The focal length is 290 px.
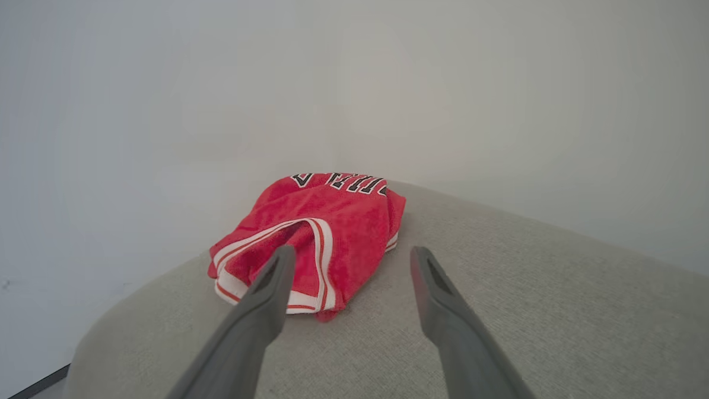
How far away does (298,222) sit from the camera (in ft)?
0.97

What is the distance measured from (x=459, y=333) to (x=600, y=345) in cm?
20.0

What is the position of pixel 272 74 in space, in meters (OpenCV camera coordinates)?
(-0.234, -0.357, 0.837)

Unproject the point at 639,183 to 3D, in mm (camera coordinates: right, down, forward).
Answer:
(372, -21, 376)

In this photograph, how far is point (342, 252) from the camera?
26.3 cm

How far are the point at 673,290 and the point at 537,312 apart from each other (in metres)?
0.12

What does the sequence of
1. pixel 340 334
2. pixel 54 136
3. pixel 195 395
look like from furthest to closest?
pixel 54 136, pixel 340 334, pixel 195 395

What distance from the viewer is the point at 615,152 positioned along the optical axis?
1.261 ft

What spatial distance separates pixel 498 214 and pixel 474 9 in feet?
1.03

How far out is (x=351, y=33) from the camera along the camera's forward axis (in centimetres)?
64.9

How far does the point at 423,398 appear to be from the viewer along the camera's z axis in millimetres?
188

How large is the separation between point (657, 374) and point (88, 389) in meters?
0.45

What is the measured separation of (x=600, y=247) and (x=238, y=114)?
0.86 meters

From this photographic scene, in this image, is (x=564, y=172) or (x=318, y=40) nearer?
(x=564, y=172)

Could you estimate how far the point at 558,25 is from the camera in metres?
0.37

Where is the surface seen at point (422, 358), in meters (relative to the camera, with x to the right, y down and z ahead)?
(0.049, 0.115, 0.211)

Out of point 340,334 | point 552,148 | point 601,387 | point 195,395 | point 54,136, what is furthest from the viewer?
point 54,136

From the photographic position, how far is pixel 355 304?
26.7 centimetres

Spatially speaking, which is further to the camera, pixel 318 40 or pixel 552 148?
pixel 318 40

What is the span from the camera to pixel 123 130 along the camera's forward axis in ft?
2.32

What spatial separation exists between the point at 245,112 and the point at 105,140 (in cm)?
34.8

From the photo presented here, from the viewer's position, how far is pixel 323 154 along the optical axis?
3.375 feet

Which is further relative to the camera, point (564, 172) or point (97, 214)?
point (97, 214)
